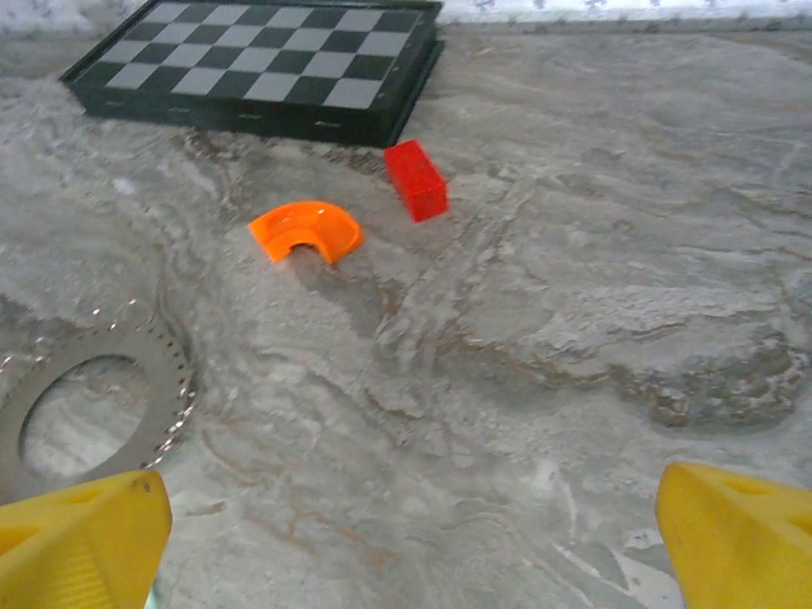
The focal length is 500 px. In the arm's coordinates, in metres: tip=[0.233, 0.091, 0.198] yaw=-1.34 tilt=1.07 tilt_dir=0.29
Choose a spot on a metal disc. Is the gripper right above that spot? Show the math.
Metal disc: pixel (147, 345)
Going straight down, the gripper lands at: (458, 594)
Offset right in the picture ≈ -0.206 m
Offset up in the picture ≈ 0.157 m
Picture right, in the arm's axes = (cos(yaw), sin(yaw)) = (cos(-1.34), sin(-1.34)) = (0.229, -0.973)
Picture up, in the arm's axes = (-sin(yaw), cos(yaw)) = (0.973, 0.229)
Move = offset right × picture right + offset up × picture up = -0.206 × (0.229, -0.973) + 0.157 × (0.973, 0.229) = (0.106, 0.236) m
Goal = tip + move = (0.233, 0.091) + (0.106, 0.236) = (0.339, 0.327) m
Distance to move = √(0.106² + 0.236²) = 0.259 m
Lined up (within 0.02 m)? 0.259 ≥ 0.02, so no
